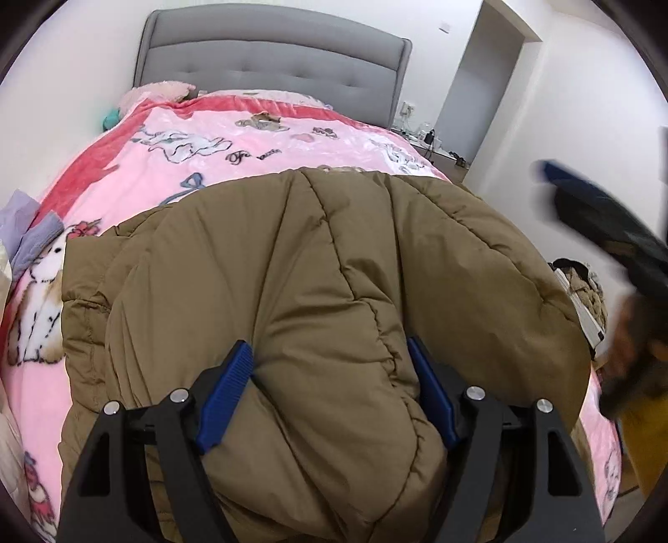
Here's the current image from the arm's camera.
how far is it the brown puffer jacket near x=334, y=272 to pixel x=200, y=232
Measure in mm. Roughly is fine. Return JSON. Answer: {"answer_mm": 84}
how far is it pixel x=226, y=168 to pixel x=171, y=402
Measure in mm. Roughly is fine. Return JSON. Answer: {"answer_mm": 511}
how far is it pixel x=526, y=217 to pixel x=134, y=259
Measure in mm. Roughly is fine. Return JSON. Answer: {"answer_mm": 2669}
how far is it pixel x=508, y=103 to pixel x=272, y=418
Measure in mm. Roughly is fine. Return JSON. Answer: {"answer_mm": 3014}
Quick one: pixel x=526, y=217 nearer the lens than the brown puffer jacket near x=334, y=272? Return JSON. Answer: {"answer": false}
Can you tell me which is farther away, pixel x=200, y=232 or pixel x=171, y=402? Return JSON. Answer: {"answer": "pixel x=200, y=232"}
